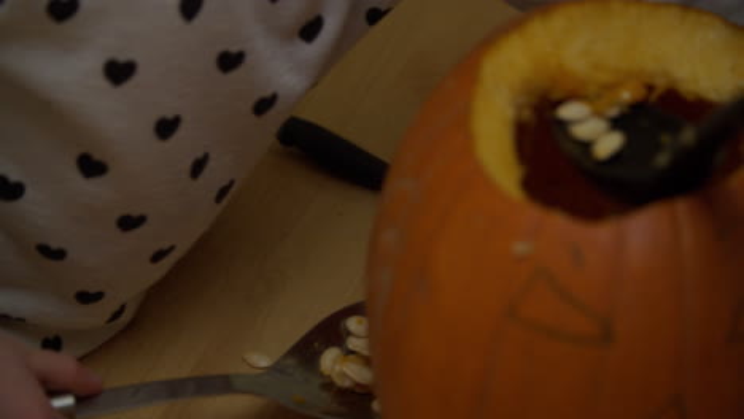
Operator: Would you say the black knife handle at 334,153 is wider than 5.6 cm?
(A) Yes
(B) No
Robot: B
Operator: distance camera the black knife handle at 334,153
(A) 87.0 cm
(B) 57.5 cm
Robot: A
